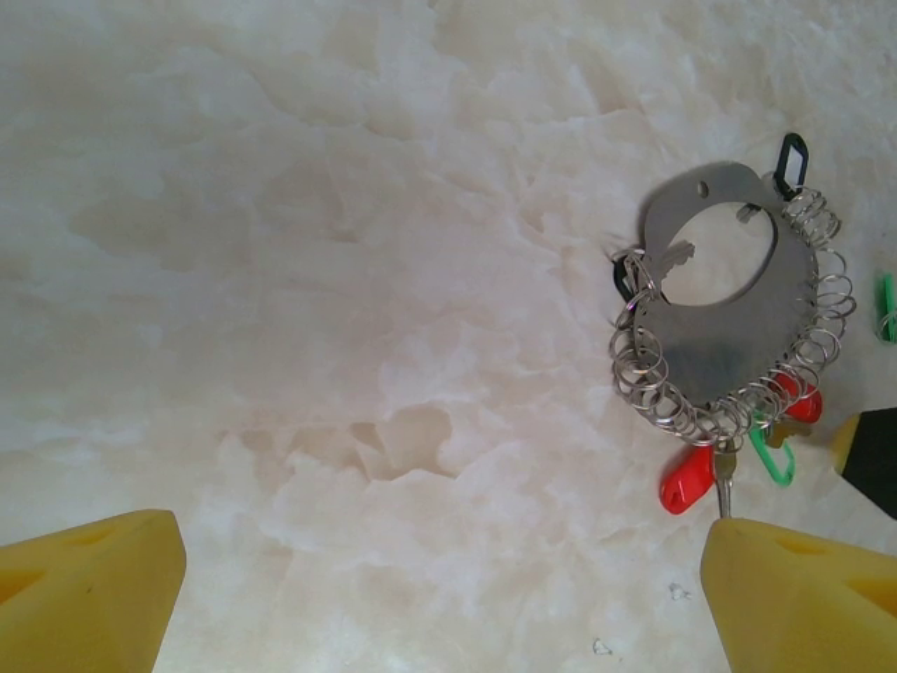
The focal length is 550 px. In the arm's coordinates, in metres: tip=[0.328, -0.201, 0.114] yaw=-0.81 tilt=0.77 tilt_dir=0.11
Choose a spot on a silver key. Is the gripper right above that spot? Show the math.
Silver key: at (723, 456)
Spot straight below the gripper: (287, 480)
Gap right in the picture ≈ 0.219 m
Gap up in the picture ≈ 0.002 m
Picture right, in the arm's axes = (cos(yaw), sin(yaw)) = (cos(-0.81), sin(-0.81)) = (0.689, -0.724)
Picture up, in the arm's axes = (-sin(yaw), cos(yaw)) = (0.724, 0.689)
Move = gap right × picture right + gap up × picture up = 0.219 × (0.689, -0.724) + 0.002 × (0.724, 0.689) = (0.152, -0.157) m
Target = tip + move = (0.328, -0.201) + (0.152, -0.157) = (0.480, -0.358) m
Length of the move = √(0.152² + (-0.157)²) = 0.219 m
Lined up (within 0.02 m)? 0.219 ≥ 0.02, so no
